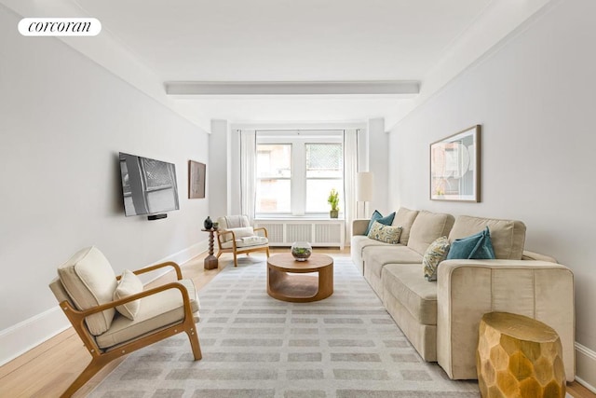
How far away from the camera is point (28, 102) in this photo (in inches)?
87.0

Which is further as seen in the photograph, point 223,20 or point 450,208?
point 450,208

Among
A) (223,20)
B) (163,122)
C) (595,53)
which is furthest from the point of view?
(163,122)

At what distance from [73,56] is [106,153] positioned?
91 centimetres

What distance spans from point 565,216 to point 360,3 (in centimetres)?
224

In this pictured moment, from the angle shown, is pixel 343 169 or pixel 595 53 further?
pixel 343 169

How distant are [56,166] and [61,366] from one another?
155 centimetres

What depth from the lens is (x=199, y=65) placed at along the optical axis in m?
3.68

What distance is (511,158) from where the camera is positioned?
2439 millimetres

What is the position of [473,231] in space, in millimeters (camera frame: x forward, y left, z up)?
(2525, -1520, -282)

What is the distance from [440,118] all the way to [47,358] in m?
4.54

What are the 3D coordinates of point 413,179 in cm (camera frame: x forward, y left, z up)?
(463, -184, 31)

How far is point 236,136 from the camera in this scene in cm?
646

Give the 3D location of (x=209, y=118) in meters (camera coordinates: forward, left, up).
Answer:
(5.99, 1.83, 1.65)

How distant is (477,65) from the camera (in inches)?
114

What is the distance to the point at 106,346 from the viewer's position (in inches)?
70.8

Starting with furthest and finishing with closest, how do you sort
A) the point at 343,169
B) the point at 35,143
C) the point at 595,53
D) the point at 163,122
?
the point at 343,169 > the point at 163,122 > the point at 35,143 > the point at 595,53

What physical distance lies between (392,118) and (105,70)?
4499 millimetres

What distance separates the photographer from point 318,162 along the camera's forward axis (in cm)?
662

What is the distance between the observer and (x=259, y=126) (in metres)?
6.38

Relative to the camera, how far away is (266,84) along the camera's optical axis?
4.23m

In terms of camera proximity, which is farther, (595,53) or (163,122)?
(163,122)

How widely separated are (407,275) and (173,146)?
3867 mm
